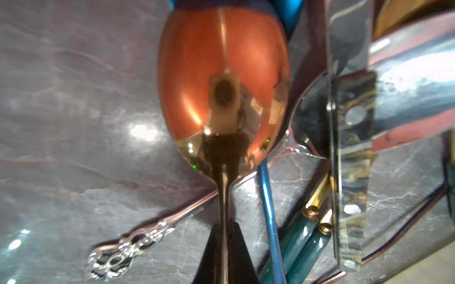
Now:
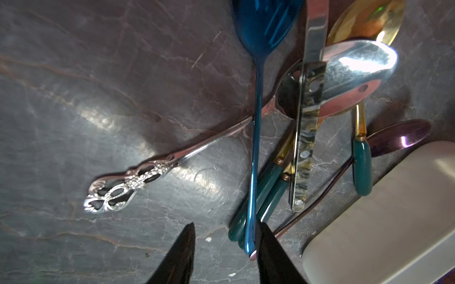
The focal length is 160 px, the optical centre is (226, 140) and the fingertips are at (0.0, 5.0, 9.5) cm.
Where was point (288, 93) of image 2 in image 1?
[311, 122]
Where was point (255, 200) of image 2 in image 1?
[281, 262]
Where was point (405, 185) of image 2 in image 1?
out of view
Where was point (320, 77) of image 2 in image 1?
[366, 98]
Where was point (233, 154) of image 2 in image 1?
[242, 206]
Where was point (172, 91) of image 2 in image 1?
[142, 155]
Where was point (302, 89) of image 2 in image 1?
[333, 122]
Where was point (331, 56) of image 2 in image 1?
[388, 58]
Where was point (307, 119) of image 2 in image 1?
[349, 163]
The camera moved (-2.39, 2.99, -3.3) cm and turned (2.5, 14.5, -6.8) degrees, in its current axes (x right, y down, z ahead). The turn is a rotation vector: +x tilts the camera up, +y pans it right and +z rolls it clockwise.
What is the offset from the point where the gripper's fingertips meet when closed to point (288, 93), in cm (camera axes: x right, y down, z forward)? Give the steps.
Match in image 1: (311, 122)
Lens distortion: small
Corrected for the turn = (311, 122) rotated by (-2.5, -14.5, 6.8) degrees = (265, 137)
Parallax in y = 137 − 93 = 44 px
Pixels from centre = 137 − 140 = -3 px
Depth = (focal length × move down − pixels from centre × move ahead) / parallax = (160 × 2.99 − (-3) × (-3.3)) / 44 = (478.4 − 9.9) / 44 = 468.5 / 44 = 10.6 cm
Right of the camera ≈ 4.1 cm
Down from the camera ≈ -2.9 cm
From the fingertips = (right, down, depth) − fingertips = (4.1, -2.9, 10.6) − (0.0, 5.0, 9.5) = (4.1, -7.9, 1.1) cm
Between the fingers? no
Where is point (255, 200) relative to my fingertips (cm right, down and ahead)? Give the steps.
Match in image 1: (281, 262)
Lens distortion: small
Corrected for the turn = (281, 262) rotated by (-2.5, -14.5, 6.8) degrees = (225, 271)
Parallax in y = 271 − 200 = 71 px
Pixels from centre = 271 − 140 = 131 px
Depth = (focal length × move down − pixels from centre × move ahead) / parallax = (160 × 2.99 − 131 × (-3.3)) / 71 = (478.4 − (-432.3)) / 71 = 910.7 / 71 = 12.8 cm
Right of the camera ≈ 2.4 cm
Down from the camera ≈ 4.5 cm
From the fingertips = (right, down, depth) − fingertips = (2.4, 4.5, 12.8) − (0.0, 5.0, 9.5) = (2.4, -0.5, 3.3) cm
Between the fingers? no
